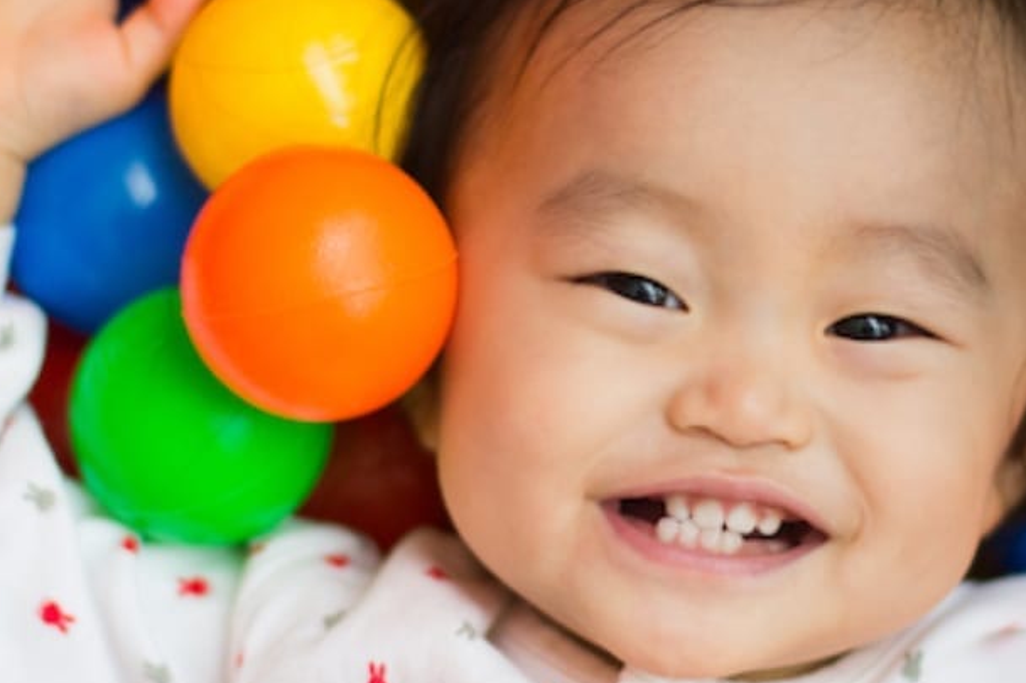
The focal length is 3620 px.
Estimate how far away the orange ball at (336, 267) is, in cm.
76.9
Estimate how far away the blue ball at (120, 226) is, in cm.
85.1
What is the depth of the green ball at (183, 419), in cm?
81.5
